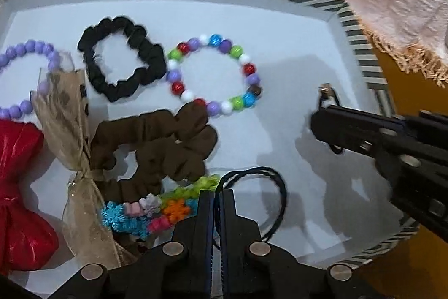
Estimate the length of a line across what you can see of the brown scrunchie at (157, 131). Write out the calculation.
True size ~ 4.1 cm
Opposite edges: (146, 113), (161, 184)
Size in pixels = sqrt((161 - 146)**2 + (184 - 113)**2) = 73 px
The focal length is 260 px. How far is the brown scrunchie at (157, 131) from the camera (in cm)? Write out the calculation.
Distance from the camera = focal length * true size / size in pixels = 260 * 4.1 / 73 = 14.6 cm
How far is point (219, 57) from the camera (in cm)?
19.3
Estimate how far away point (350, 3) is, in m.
0.27
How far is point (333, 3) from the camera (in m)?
0.22
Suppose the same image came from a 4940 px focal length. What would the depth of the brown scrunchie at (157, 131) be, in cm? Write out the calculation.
Distance from the camera = focal length * true size / size in pixels = 4940 * 4.1 / 73 = 277.5 cm
